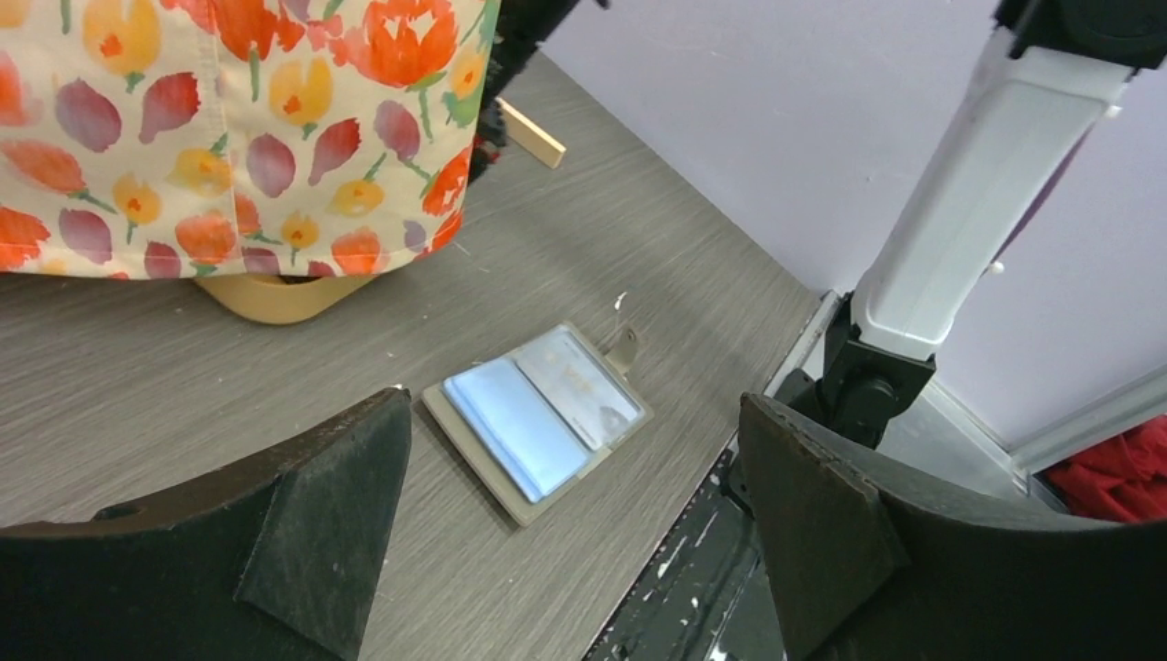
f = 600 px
the white credit card actual length: 9cm
